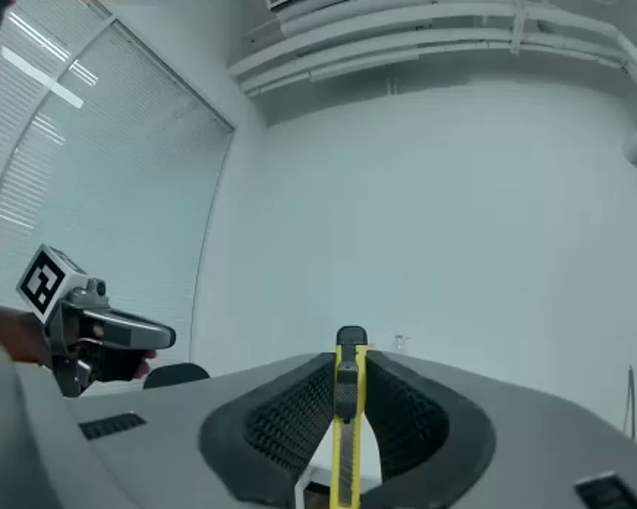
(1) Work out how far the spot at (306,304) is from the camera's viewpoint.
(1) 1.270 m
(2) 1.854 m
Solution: (1) 1.270 m
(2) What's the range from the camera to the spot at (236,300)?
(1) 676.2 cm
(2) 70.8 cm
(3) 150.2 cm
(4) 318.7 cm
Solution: (3) 150.2 cm
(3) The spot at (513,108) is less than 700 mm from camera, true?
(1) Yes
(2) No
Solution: (2) No
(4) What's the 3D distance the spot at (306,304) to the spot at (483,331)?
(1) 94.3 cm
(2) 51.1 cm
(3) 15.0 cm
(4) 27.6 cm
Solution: (1) 94.3 cm
